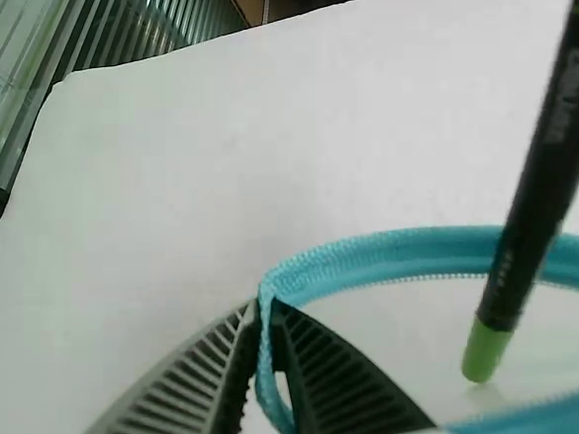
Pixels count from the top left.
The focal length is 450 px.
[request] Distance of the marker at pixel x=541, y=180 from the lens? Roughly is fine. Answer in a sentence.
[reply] That's 4 in.
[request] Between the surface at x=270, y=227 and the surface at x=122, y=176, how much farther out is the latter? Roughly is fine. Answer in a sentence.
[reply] I'd say 3 in.
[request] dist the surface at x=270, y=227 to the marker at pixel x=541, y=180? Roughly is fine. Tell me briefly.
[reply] Somewhere around 10 in.
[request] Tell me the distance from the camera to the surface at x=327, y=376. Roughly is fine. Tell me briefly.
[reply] About 4 in from the camera.
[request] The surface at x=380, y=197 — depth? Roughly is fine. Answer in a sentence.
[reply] It's roughly 12 in from the lens.
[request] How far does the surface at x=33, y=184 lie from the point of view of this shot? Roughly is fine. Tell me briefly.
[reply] 17 in or so.
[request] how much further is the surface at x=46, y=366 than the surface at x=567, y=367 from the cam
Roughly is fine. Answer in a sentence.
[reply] My estimate is 5 in.
